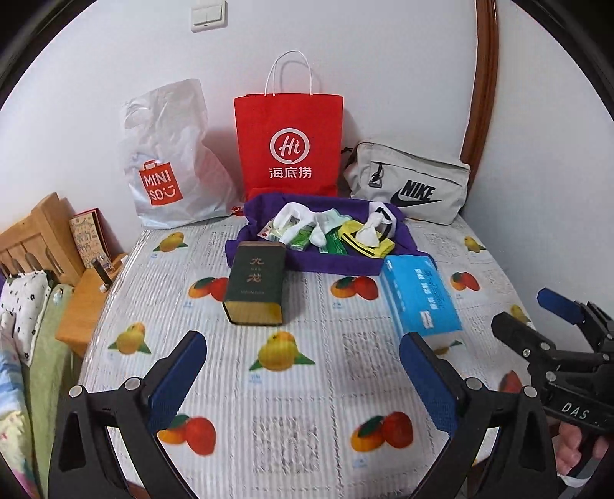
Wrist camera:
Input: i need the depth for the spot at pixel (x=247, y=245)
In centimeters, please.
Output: 37.1
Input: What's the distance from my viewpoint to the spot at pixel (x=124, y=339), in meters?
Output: 0.294
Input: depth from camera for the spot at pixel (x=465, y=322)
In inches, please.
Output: 13.5
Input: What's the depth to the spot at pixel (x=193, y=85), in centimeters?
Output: 30.6
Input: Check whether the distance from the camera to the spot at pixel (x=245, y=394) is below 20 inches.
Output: Yes.
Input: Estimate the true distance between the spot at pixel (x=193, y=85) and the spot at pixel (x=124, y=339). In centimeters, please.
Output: 46.9
